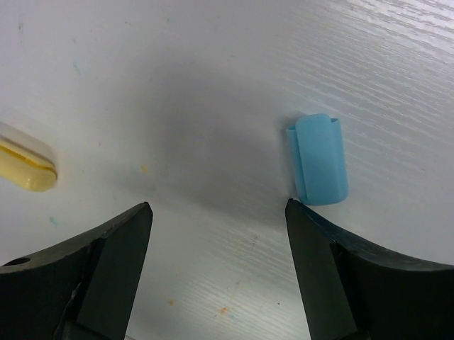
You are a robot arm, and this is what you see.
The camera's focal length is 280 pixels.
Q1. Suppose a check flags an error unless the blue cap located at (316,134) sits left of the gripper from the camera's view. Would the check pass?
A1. No

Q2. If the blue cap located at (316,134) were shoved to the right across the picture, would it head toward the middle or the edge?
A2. The edge

